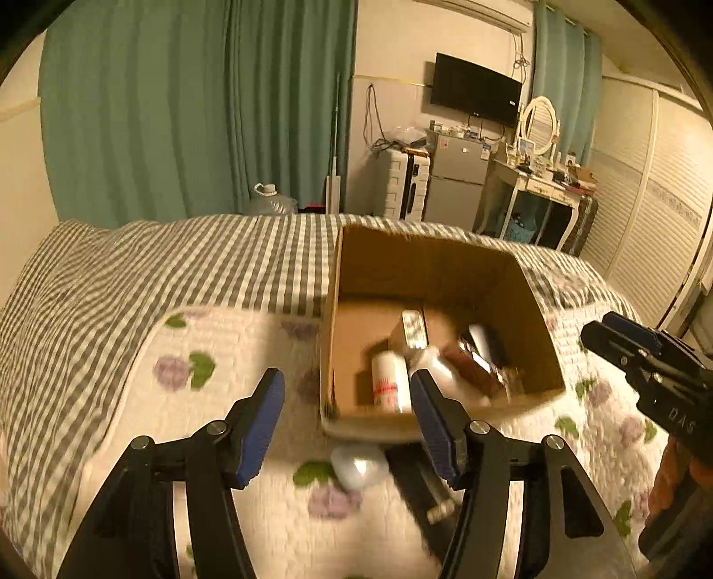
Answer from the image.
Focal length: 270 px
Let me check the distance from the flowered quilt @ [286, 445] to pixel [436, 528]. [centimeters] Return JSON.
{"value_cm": 16.8}
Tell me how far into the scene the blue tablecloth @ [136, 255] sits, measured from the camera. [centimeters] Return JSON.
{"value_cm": null}
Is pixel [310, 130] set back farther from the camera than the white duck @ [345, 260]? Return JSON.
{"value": null}
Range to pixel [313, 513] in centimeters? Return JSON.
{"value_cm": 19.0}
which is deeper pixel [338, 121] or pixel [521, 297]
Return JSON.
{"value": "pixel [338, 121]"}
